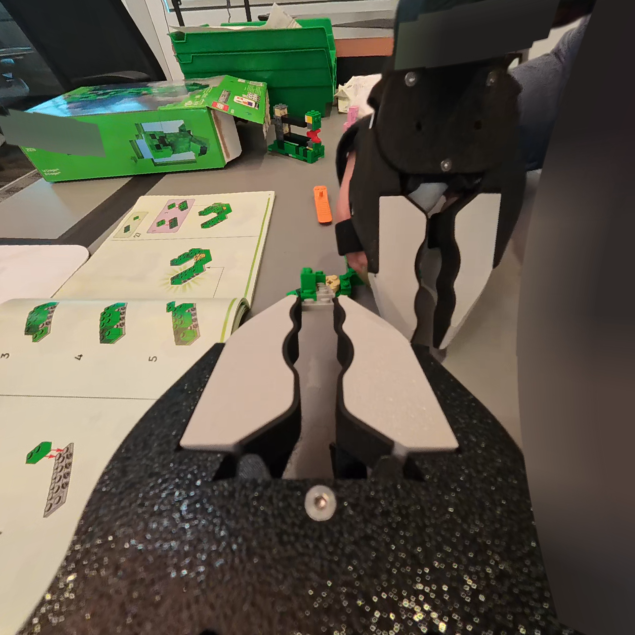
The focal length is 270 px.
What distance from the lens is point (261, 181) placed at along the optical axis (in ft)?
1.238

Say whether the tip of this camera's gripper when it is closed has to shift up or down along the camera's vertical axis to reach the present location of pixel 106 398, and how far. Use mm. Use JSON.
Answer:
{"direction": "down", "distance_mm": 59}

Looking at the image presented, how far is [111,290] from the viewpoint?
0.239 metres

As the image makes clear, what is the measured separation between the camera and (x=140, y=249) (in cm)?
27.9

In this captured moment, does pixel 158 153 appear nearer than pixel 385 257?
No

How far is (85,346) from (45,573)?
0.382ft

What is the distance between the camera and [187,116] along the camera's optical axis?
353 mm

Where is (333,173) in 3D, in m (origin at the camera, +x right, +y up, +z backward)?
(0.023, 0.209, -0.386)

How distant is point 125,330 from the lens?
0.181 meters

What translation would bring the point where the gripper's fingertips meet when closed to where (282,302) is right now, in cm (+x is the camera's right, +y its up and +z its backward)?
(-1.6, -0.2, 2.5)

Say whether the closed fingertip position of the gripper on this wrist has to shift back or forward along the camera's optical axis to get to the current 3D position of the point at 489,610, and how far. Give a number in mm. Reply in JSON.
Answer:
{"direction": "back", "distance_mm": 106}

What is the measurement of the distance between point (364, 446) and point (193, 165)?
46.1 cm

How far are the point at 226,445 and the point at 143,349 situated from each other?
0.481 feet

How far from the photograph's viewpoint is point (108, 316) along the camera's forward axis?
0.188 meters

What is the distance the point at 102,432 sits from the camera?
0.158m

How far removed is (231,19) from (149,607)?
15.121ft

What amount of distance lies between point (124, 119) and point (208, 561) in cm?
48.7

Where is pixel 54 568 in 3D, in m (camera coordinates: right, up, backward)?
(-0.122, -0.116, -0.123)

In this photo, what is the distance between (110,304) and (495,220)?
0.259 meters

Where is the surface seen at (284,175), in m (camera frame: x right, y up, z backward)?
(-0.047, 0.206, -0.387)

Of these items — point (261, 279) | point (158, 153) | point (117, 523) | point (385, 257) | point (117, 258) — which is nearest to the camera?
point (117, 523)

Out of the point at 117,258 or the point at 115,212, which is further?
the point at 115,212

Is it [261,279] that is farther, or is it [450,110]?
[261,279]

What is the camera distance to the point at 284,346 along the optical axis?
93 mm

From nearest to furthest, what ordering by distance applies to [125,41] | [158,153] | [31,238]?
[31,238]
[158,153]
[125,41]

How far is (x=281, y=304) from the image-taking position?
0.117 metres

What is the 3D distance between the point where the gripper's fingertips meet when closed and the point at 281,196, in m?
0.255
